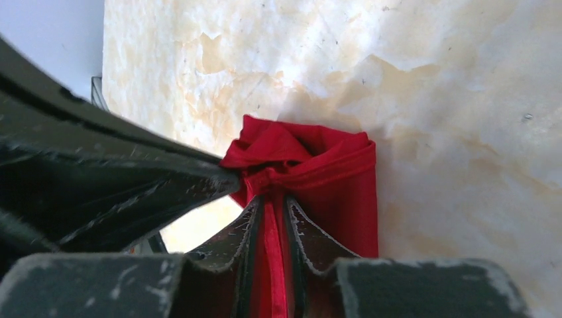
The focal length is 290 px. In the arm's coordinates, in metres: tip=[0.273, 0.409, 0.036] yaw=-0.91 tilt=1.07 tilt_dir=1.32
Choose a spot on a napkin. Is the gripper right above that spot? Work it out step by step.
Napkin: pixel (335, 175)
Spot straight below the gripper: (297, 195)
Offset right in the image: about 0.039 m
Offset up in the image: about 0.018 m
Image right, in the arm's axes = (cos(yaw), sin(yaw)) = (cos(-0.91), sin(-0.91)) = (0.614, -0.790)
Image up, in the arm's axes = (-sin(yaw), cos(yaw)) = (0.790, 0.614)
Move = offset right * image right + offset up * image up = 0.039 * (0.614, -0.790) + 0.018 * (0.790, 0.614) = (0.038, -0.020) m
Target = tip + move = (0.273, 0.409) + (0.038, -0.020) = (0.311, 0.389) m
Length of the move = sqrt(0.038^2 + (-0.020)^2) = 0.043 m
Lined up (within 0.02 m)? 0.043 >= 0.02, so no
